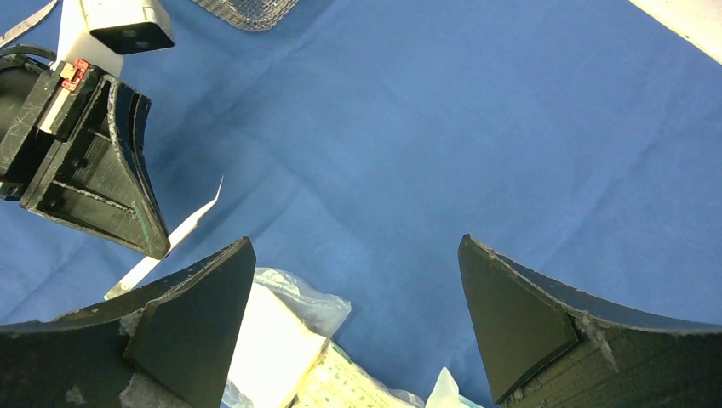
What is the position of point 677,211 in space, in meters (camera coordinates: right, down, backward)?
(0.303, 0.006, -0.347)

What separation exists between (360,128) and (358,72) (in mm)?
62

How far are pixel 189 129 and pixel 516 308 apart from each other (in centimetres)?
33.7

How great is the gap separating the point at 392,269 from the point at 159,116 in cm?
26.2

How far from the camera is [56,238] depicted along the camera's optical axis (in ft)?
1.042

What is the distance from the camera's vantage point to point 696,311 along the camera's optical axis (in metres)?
0.325

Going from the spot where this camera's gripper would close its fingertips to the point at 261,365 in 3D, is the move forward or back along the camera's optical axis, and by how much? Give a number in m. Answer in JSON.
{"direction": "forward", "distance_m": 0.128}

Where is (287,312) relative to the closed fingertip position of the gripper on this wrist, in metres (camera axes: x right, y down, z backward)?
(-0.056, 0.069, -0.144)

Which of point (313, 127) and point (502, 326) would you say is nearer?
point (502, 326)

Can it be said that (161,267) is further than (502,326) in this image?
Yes

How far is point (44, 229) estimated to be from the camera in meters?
0.319

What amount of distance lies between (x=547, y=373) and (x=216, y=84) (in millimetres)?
367

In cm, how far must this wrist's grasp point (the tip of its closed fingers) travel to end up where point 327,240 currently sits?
18.0

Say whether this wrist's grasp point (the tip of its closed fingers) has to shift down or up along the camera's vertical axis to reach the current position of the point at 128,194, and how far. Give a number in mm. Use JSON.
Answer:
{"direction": "up", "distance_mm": 24}

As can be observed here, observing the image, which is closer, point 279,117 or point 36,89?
point 36,89

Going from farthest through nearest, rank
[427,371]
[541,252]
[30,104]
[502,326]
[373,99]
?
[373,99] → [541,252] → [427,371] → [30,104] → [502,326]

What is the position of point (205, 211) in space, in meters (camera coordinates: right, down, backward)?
(-0.136, 0.005, -0.325)

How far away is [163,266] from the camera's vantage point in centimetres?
31.6

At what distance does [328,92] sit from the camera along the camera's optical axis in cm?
36.2

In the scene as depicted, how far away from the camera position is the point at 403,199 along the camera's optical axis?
13.35 inches

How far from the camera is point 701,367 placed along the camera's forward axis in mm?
48

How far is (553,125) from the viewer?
36.4cm

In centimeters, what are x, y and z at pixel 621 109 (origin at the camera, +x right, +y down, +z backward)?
(26.8, -9.8, -37.2)

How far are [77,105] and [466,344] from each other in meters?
0.331

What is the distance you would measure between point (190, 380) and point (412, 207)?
26.4 centimetres

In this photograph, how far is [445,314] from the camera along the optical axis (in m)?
0.315

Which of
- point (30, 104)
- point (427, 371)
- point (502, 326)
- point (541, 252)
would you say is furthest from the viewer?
point (541, 252)
